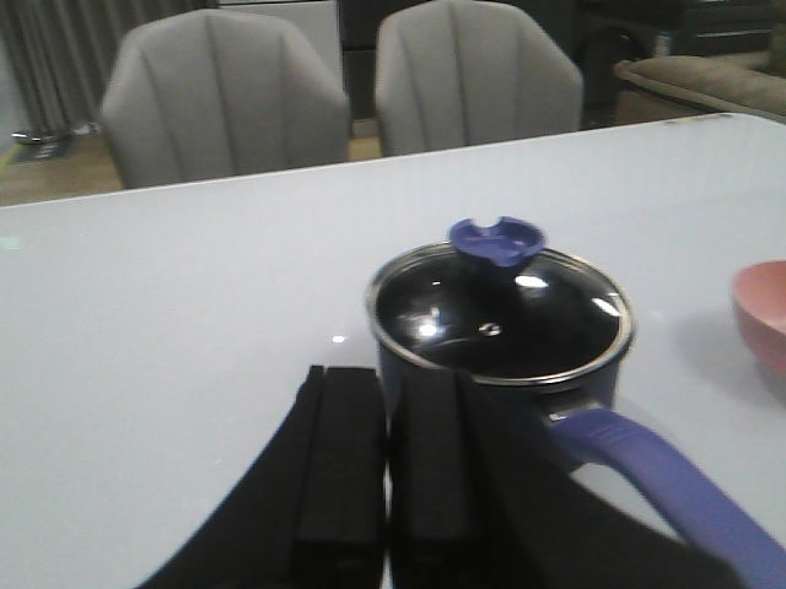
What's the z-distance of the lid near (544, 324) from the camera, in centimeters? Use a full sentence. From the lens, the lid near (544, 324) is about 35.7 centimeters away.
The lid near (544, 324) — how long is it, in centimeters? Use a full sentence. The estimated length of the lid near (544, 324) is 16.4 centimeters.
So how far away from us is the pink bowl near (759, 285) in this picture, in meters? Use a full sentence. The z-distance from the camera to the pink bowl near (759, 285) is 0.493 meters.
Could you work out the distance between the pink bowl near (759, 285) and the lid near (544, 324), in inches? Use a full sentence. The vector from the pink bowl near (759, 285) to the lid near (544, 324) has a length of 9.8 inches.
